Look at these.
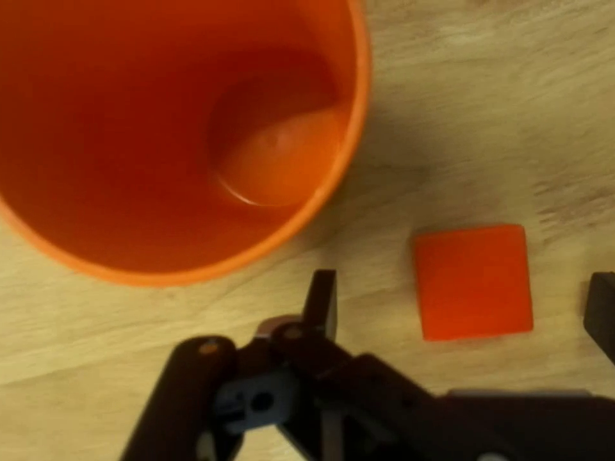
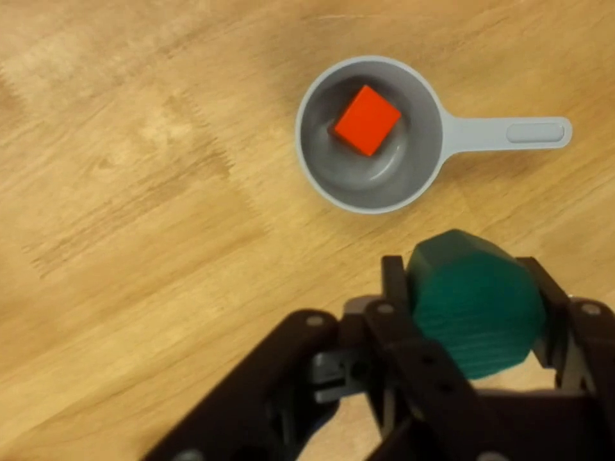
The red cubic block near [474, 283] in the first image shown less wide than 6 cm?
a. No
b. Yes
b
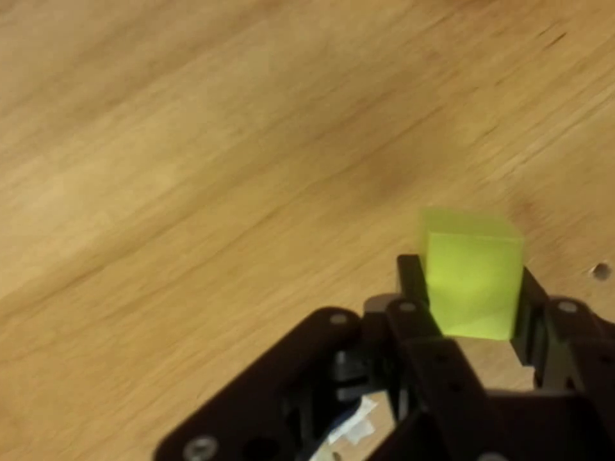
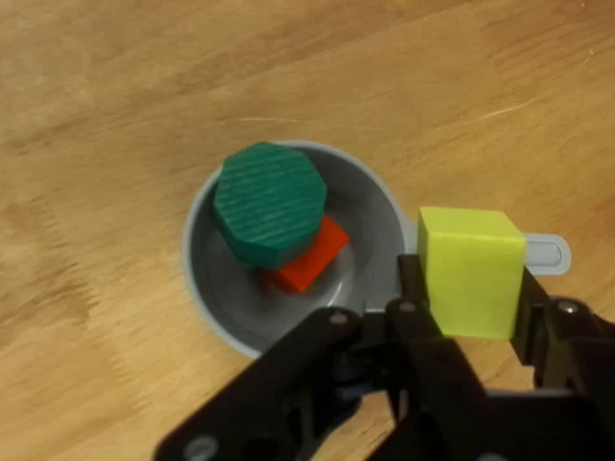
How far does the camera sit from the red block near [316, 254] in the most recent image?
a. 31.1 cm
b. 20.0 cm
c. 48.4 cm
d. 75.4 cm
b
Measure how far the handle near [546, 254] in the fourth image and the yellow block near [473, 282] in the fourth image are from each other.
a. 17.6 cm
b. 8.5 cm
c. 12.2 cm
b
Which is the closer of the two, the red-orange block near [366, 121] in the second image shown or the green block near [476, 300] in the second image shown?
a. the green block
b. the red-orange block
a
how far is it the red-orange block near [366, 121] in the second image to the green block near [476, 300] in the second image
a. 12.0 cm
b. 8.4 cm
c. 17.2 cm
c
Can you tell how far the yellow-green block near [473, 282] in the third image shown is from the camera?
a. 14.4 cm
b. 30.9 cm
a
